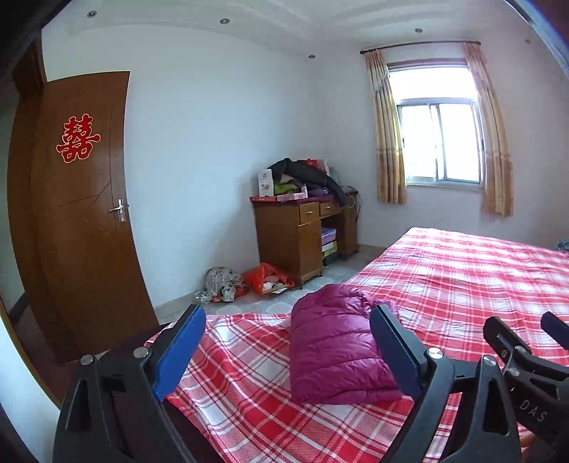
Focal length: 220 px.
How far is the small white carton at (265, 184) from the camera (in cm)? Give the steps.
True span ≈ 26.4 cm
Edge pixels: (264, 169), (266, 196)
Apparent span = √((266 - 264)² + (196 - 169)²) = 27 px
Distance = focal length × true span / apparent span = 220 × 26.4 / 27 = 215.1 cm
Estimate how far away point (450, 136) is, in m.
1.662
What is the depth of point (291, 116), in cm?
237.2
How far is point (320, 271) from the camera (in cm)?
219.2
